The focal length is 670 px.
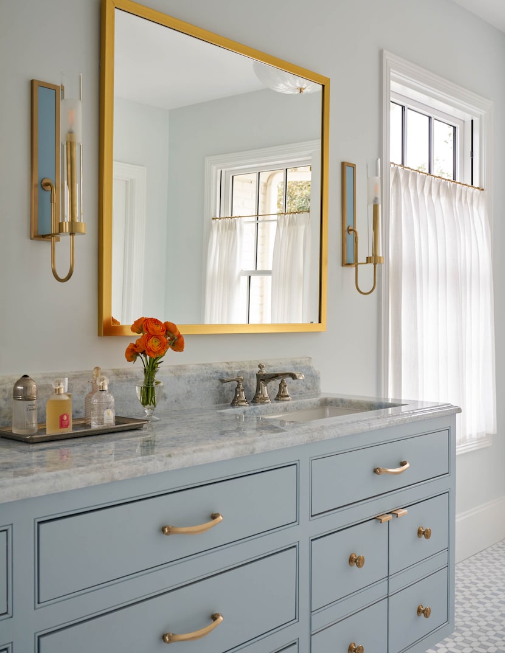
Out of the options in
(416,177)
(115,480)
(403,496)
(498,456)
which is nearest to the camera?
(115,480)

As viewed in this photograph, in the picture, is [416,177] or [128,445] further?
[416,177]

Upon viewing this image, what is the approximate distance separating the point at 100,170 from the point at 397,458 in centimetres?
121

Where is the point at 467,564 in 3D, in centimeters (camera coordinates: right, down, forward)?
(106, 118, 330)

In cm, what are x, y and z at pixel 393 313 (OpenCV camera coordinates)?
(63, -6, 297)

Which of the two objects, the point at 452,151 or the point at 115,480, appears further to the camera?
the point at 452,151

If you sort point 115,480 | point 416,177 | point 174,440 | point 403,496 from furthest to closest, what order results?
point 416,177, point 403,496, point 174,440, point 115,480

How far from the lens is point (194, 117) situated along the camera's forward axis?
6.93 feet

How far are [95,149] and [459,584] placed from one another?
8.02 ft

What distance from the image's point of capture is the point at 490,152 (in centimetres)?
363

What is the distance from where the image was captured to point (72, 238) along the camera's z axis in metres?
1.68

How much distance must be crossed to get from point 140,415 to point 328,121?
1397 millimetres

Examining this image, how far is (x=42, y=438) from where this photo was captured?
56.8 inches

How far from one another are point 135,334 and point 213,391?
1.17 feet

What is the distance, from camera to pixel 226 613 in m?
1.49

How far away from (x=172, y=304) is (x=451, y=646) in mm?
1647

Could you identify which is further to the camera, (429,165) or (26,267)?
(429,165)

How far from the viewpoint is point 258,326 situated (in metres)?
2.34

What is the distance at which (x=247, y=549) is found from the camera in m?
1.54

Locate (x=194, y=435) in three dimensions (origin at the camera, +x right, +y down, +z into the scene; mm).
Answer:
(-138, 258, 1584)

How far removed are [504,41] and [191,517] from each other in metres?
3.45

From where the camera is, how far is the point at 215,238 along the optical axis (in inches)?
85.8

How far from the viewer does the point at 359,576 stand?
1.89 metres
